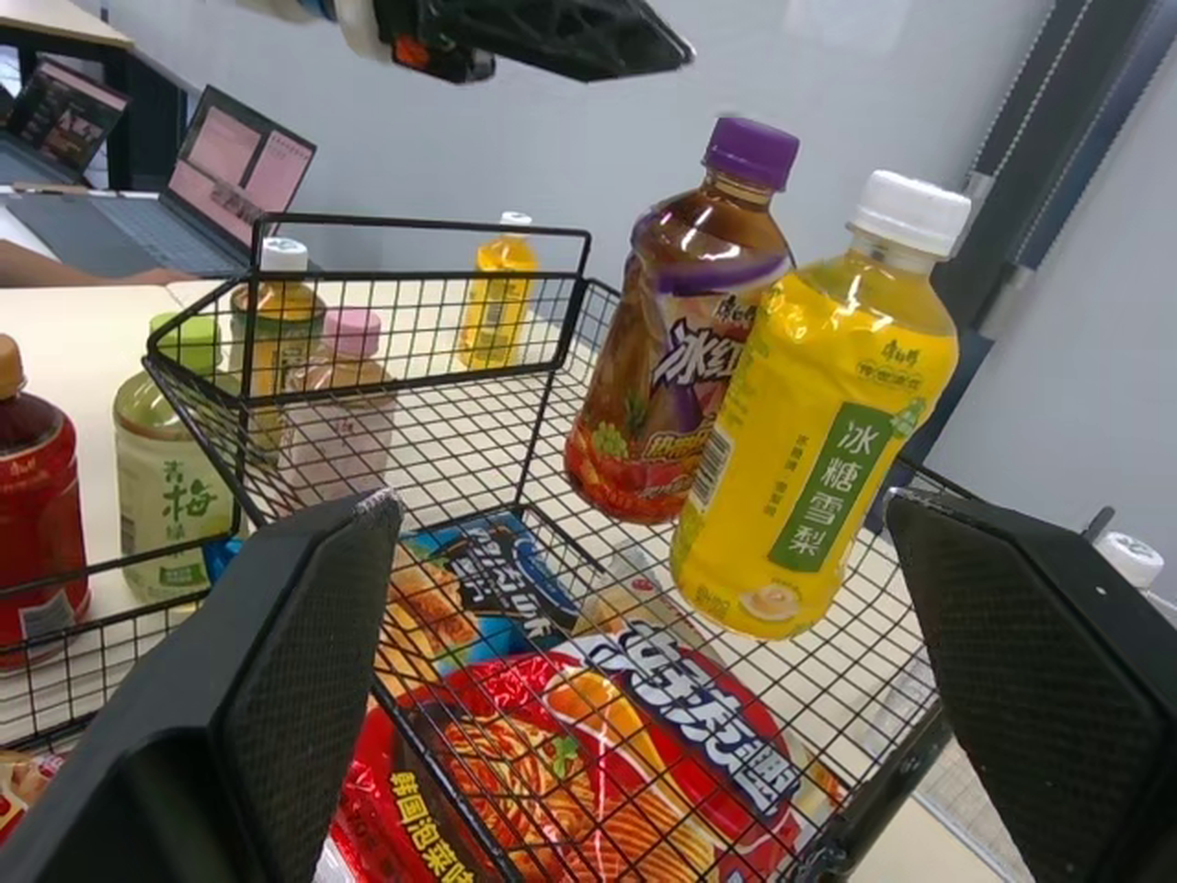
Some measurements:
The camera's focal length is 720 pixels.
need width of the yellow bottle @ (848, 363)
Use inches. Something like 2.2 in.
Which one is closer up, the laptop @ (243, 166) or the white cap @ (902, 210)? The white cap is the nearer one.
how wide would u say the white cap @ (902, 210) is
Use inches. About 0.7 in, judging by the image.
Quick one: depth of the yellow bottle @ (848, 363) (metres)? The camera is 0.196 m from the yellow bottle @ (848, 363).
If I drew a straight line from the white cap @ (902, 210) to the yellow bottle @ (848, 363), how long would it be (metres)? My estimate is 0.043 m.
